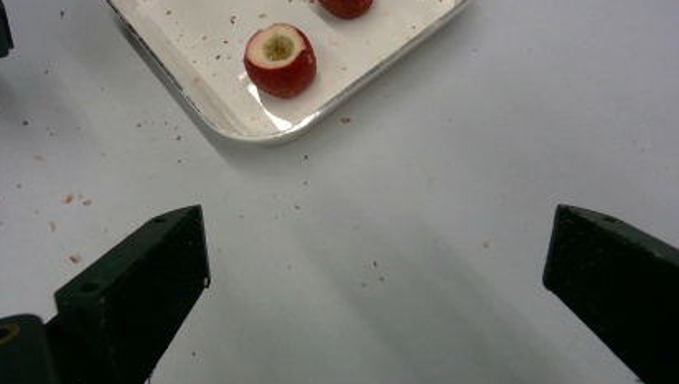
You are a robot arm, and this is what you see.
Seen from the camera, the point at (180, 335) lies at a depth of 135 mm.
Relative to the camera, the point at (426, 182) sits at a depth of 151 mm.
Relative to the camera, the point at (445, 122) sits at a depth of 160 mm.
Seen from the camera, the point at (426, 297) lies at a depth of 134 mm.
The distance from the camera to the point at (547, 332) is 127 mm.
The z-distance from the camera to the point at (287, 350) is 131 mm.
The point at (297, 216) is at a depth of 149 mm.
